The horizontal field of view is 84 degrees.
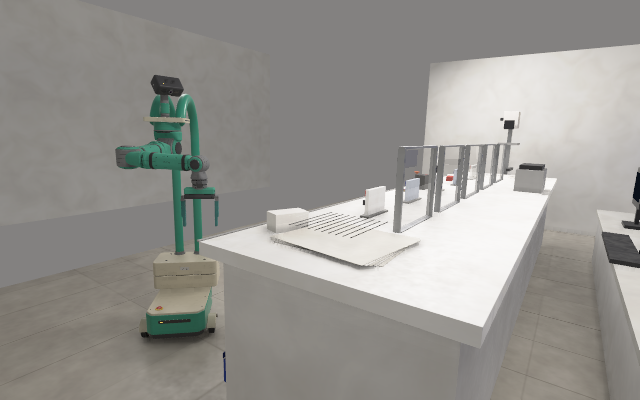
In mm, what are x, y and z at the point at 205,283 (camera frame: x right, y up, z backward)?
(-837, -610, -2620)

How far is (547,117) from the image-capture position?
208.94 inches

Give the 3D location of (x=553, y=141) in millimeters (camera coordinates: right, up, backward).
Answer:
(3455, 866, -5304)

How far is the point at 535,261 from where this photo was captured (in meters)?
3.820

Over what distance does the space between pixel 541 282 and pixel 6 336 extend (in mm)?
4313

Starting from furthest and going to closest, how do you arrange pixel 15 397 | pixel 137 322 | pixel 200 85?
pixel 200 85, pixel 137 322, pixel 15 397

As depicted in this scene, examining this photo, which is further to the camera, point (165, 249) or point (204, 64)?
point (204, 64)

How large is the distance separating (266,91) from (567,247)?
6.854 meters

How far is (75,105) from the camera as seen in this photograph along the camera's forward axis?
17.818 ft

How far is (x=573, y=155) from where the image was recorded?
5187 millimetres

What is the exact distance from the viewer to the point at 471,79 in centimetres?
583.1

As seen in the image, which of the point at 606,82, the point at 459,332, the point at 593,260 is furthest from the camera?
the point at 606,82

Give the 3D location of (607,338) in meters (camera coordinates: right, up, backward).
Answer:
(1.815, -0.874, -2.263)

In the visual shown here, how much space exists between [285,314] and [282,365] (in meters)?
0.225

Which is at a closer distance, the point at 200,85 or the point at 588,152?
the point at 588,152

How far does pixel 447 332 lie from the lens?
0.948m

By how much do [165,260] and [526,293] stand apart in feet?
9.969

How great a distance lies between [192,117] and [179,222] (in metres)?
0.781

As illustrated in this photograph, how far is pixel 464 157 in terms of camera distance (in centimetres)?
273.6

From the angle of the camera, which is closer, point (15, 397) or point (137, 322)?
point (15, 397)

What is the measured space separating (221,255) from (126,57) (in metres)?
5.897

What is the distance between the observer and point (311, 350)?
4.369ft

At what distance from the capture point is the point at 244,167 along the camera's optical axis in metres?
8.392
